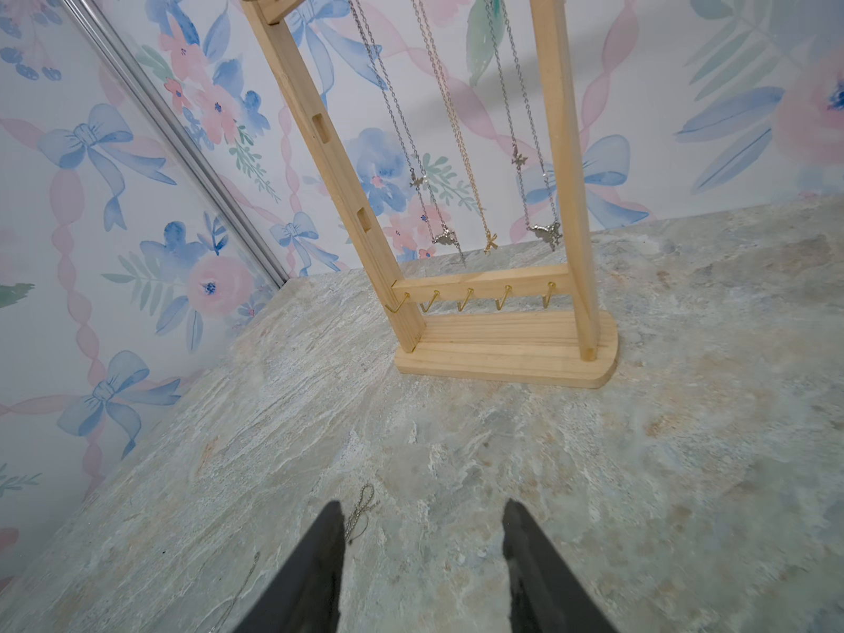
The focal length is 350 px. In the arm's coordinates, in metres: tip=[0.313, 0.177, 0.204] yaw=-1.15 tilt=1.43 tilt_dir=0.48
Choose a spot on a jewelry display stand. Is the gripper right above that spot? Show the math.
Jewelry display stand: pixel (551, 346)
Where the gripper would land: below the image
Gap right in the image ≈ 0.059 m
Gap up in the image ≈ 0.235 m
Image right, in the arm's axes = (cos(yaw), sin(yaw)) = (cos(-1.15), sin(-1.15)) = (0.408, -0.913)
Image up, in the arm's axes = (-sin(yaw), cos(yaw)) = (0.913, 0.408)
Move = gap right × image right + gap up × image up = 0.059 × (0.408, -0.913) + 0.235 × (0.913, 0.408) = (0.239, 0.042) m
Target = tip + move = (0.313, 0.177) + (0.239, 0.042) = (0.552, 0.219) m
Distance to move = √(0.239² + 0.042²) = 0.243 m
Lined up (within 0.02 m)? 0.243 ≥ 0.02, so no
